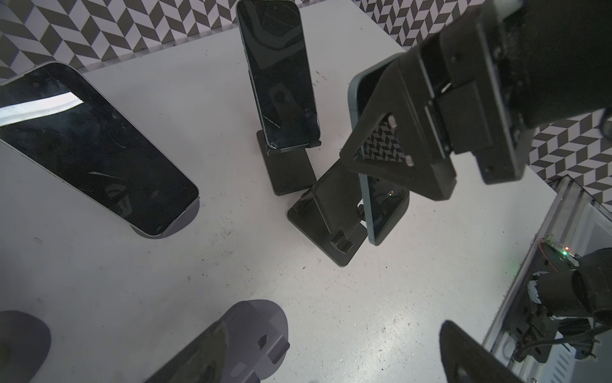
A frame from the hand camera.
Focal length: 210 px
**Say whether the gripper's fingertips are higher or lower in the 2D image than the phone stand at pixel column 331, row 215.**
lower

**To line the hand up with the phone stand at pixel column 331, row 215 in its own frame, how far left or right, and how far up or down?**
right: 0.008 meters and down: 0.035 meters

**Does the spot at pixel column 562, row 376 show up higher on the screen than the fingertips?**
no

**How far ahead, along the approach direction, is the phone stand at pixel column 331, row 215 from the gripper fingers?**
0.155 meters

